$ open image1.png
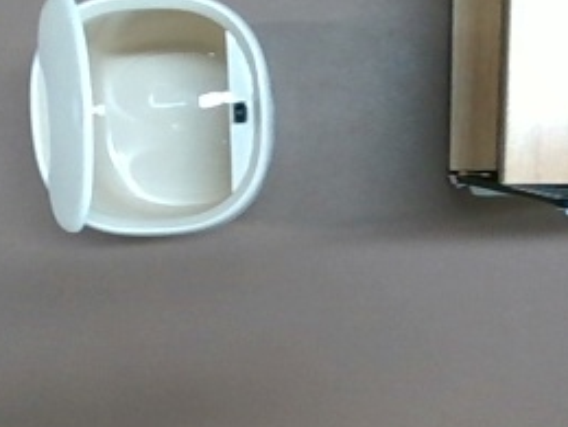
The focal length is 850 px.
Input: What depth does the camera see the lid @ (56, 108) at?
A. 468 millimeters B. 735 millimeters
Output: A. 468 millimeters
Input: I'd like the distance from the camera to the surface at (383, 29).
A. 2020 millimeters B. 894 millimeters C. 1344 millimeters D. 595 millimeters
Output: D. 595 millimeters
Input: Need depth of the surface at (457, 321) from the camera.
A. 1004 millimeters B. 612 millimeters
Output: B. 612 millimeters
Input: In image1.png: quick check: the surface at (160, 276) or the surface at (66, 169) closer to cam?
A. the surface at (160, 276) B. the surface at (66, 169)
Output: B. the surface at (66, 169)
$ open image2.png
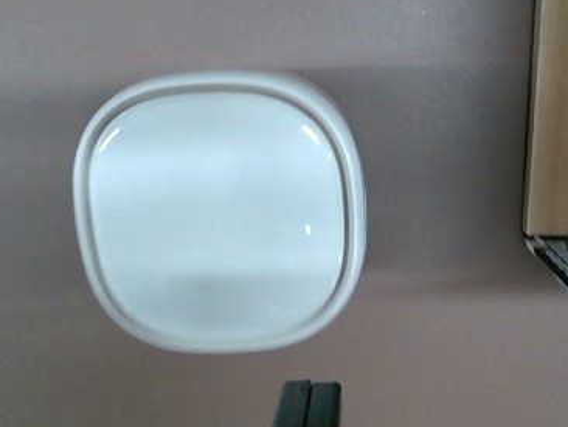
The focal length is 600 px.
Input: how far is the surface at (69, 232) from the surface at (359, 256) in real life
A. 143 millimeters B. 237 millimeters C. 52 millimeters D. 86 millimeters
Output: B. 237 millimeters
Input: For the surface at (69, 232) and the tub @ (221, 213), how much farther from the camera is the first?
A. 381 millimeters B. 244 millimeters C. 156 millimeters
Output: C. 156 millimeters
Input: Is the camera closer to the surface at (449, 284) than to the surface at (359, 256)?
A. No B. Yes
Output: A. No
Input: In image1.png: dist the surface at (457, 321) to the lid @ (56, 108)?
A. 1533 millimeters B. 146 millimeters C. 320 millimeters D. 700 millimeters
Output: C. 320 millimeters
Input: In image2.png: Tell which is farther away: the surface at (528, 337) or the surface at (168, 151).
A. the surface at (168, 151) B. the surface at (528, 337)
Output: B. the surface at (528, 337)
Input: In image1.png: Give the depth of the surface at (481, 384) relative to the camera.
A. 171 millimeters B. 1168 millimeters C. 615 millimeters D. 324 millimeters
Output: C. 615 millimeters
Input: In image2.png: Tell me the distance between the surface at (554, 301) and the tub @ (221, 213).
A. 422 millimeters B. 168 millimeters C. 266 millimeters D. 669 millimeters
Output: C. 266 millimeters
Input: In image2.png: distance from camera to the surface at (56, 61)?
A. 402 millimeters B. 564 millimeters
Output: A. 402 millimeters
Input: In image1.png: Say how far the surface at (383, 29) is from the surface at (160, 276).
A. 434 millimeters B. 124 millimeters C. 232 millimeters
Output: C. 232 millimeters
